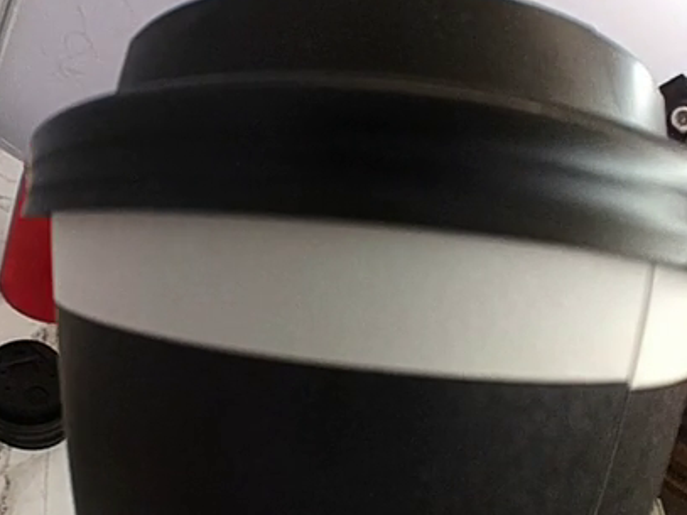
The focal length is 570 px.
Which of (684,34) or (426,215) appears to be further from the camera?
(684,34)

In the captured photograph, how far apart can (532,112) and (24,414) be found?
430 mm

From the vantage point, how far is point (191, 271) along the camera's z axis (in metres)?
0.04

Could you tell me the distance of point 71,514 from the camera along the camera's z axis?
35.4 cm

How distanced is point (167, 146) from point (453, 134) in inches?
0.78

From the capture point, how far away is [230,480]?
0.04 metres

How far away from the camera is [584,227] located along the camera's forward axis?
0.04 metres

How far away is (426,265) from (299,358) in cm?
1.1

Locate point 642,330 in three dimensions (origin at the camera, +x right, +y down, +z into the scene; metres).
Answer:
(0.024, 0.006, 0.042)

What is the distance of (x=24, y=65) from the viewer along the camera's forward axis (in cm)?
68.6

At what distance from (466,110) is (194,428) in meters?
0.03

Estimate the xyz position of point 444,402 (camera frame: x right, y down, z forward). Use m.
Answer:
(0.007, 0.010, 0.038)

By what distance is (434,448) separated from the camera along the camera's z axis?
0.04 metres

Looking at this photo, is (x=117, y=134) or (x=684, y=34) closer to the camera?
(x=117, y=134)

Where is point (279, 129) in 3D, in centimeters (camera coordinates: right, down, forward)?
(-0.4, -0.8, 3.6)

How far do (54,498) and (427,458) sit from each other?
418 mm

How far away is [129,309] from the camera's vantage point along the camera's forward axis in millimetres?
43

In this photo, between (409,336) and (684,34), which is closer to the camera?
(409,336)

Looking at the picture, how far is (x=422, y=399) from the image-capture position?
3.8cm

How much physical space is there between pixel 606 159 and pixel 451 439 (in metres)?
0.02

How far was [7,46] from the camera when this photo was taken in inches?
26.68
